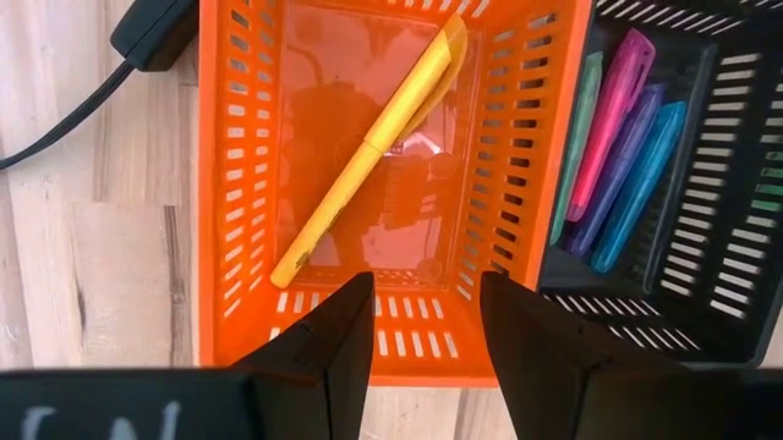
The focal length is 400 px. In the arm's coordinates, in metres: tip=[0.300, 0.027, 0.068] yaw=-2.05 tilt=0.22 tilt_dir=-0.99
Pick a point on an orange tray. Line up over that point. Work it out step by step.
Orange tray: at (234, 183)
Where the gripper would land: (399, 237)
Error right in the image: about -0.060 m
Error up in the image: about 0.029 m
Image right, in the arm's axes = (cos(yaw), sin(yaw)) = (cos(-2.05), sin(-2.05)) = (-0.461, -0.887)
Image up, in the arm's axes = (-sin(yaw), cos(yaw)) = (0.887, -0.461)
Move = error right * image right + error up * image up = -0.060 * (-0.461, -0.887) + 0.029 * (0.887, -0.461) = (0.053, 0.040) m
Goal = tip + move = (0.300, 0.027) + (0.053, 0.040) = (0.353, 0.067) m
Distance to move = sqrt(0.053^2 + 0.040^2) = 0.066 m
Lined up to begin with (within 0.02 m)? 0.066 >= 0.02, so no
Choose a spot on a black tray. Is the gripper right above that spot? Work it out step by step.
Black tray: at (722, 246)
Where the gripper would land: (399, 237)
Error right in the image: about 0.148 m
Error up in the image: about -0.003 m
Image right, in the arm's axes = (cos(yaw), sin(yaw)) = (cos(-2.05), sin(-2.05)) = (-0.461, -0.887)
Image up, in the arm's axes = (-sin(yaw), cos(yaw)) = (0.887, -0.461)
Move = error right * image right + error up * image up = 0.148 * (-0.461, -0.887) + (-0.003) * (0.887, -0.461) = (-0.071, -0.130) m
Goal = tip + move = (0.300, 0.027) + (-0.071, -0.130) = (0.229, -0.103) m
Distance to move = sqrt((-0.071)^2 + (-0.130)^2) = 0.148 m
Lined up (within 0.02 m)? 0.148 >= 0.02, so no
